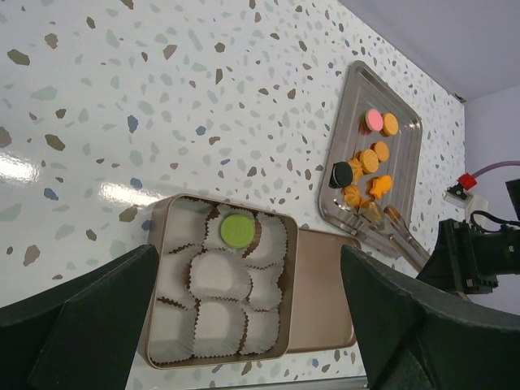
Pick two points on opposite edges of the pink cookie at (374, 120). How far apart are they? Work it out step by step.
Real size ≈ 4.6 cm
Edges: (374, 109), (374, 131)
Size in pixels = 131 - 109 = 22 px
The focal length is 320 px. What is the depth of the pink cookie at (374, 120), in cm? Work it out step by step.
Distance from the camera = focal length · real size / size in pixels = 320 · 4.6 / 22 = 66.9 cm
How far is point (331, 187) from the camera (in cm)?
55.7
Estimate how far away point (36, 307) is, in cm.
7.7
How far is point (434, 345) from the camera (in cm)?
6.8
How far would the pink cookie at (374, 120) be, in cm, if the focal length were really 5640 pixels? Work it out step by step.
Distance from the camera = focal length · real size / size in pixels = 5640 · 4.6 / 22 = 1179.3 cm
